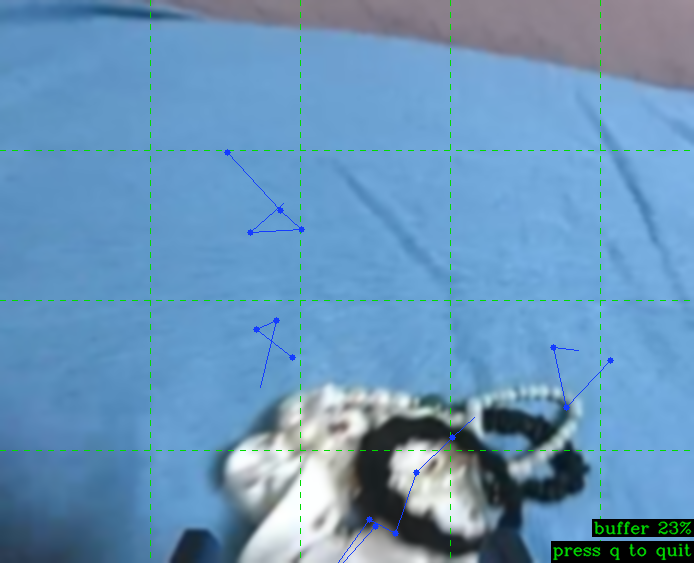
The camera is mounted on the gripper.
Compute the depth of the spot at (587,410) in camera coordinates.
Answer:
About 0.269 m.
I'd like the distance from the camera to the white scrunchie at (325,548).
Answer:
0.181 m, roughly.
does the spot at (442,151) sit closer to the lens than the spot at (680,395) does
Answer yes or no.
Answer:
No.
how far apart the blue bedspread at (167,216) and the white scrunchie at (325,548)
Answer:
Estimated: 0.183 m.
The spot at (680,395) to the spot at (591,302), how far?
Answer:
I get 0.065 m.
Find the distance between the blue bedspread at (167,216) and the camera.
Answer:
The camera is 0.305 m from the blue bedspread at (167,216).
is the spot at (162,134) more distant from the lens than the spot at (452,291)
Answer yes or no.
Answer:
Yes.
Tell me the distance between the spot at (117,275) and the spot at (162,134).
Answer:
That's roughly 0.109 m.
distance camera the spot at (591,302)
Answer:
Around 0.315 m.
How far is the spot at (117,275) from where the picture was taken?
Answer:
Maybe 0.275 m.
